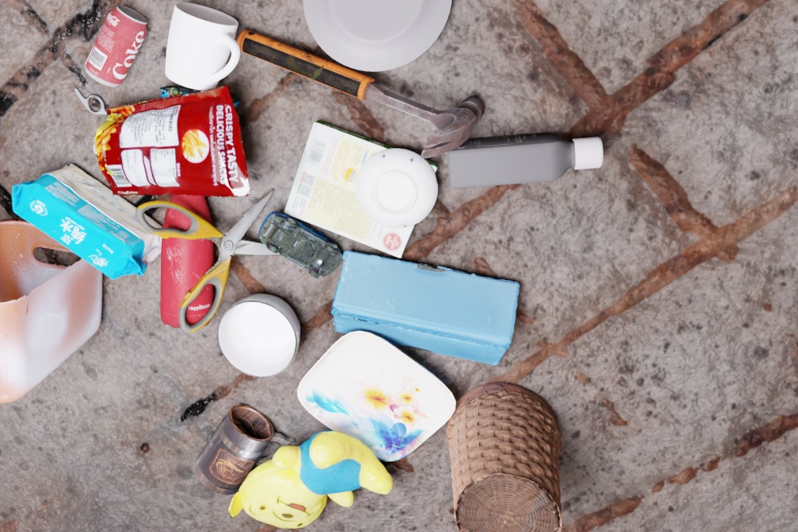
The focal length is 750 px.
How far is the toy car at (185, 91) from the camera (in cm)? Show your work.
Opposite edges: (160, 90), (240, 102)
True span ≈ 10.6 cm
Span in the image = sqrt((240 - 160)^2 + (102 - 90)^2) = 81 px
Distance = focal length * true span / span in the image = 750 * 10.6 / 81 = 98.1 cm
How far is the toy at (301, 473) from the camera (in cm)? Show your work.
Opposite edges: (228, 512), (374, 454)
True span ≈ 22.5 cm
Span in the image = sqrt((374 - 228)^2 + (512 - 454)^2) = 157 px
Distance = focal length * true span / span in the image = 750 * 22.5 / 157 = 107.5 cm
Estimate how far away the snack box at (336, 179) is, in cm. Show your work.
Opposite edges: (294, 179), (414, 224)
True span ≈ 16.8 cm
Span in the image = sqrt((414 - 294)^2 + (224 - 179)^2) = 128 px
Distance = focal length * true span / span in the image = 750 * 16.8 / 128 = 98.4 cm
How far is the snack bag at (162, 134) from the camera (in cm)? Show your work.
Opposite edges: (93, 145), (243, 145)
True span ≈ 19.2 cm
Span in the image = 243 - 93 = 150 px
Distance = focal length * true span / span in the image = 750 * 19.2 / 150 = 96.0 cm
